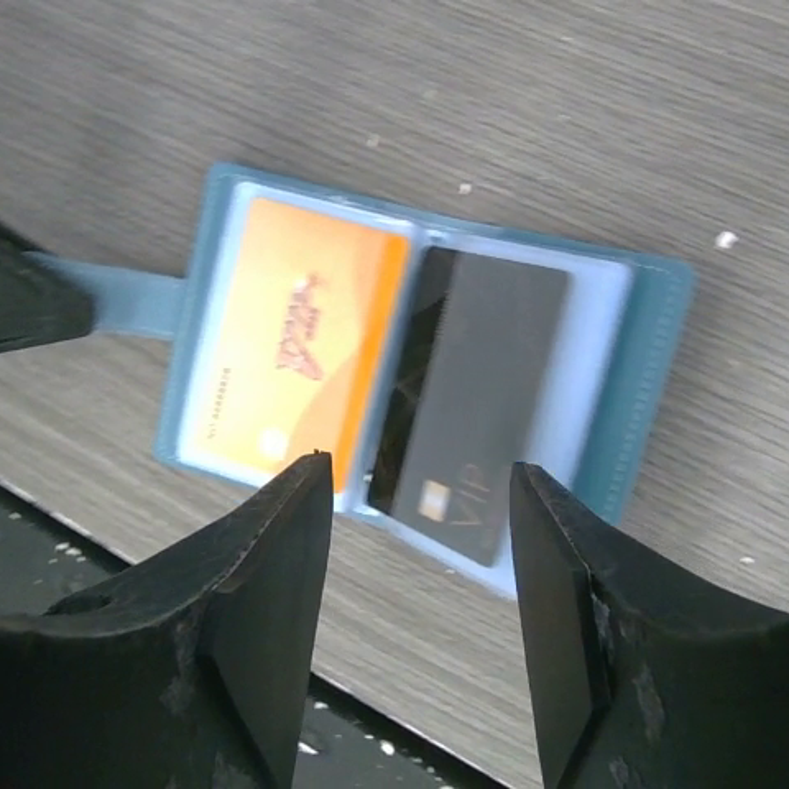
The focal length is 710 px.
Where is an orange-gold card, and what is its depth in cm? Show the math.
Position in the image: (319, 263)
Endpoints: (264, 471), (332, 217)
Apparent size = sqrt((332 - 264)**2 + (471 - 217)**2) = 263 px
True size ~ 8.5 cm
Distance from the camera = focal length * true size / apparent size = 710 * 8.5 / 263 = 22.9 cm
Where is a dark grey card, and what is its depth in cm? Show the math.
Position in the image: (503, 304)
Endpoints: (432, 538), (500, 259)
Apparent size = sqrt((500 - 432)**2 + (538 - 259)**2) = 287 px
True size ~ 8.6 cm
Distance from the camera = focal length * true size / apparent size = 710 * 8.6 / 287 = 21.3 cm
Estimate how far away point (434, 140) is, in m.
0.227
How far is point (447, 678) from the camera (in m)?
0.241
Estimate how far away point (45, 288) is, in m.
0.200
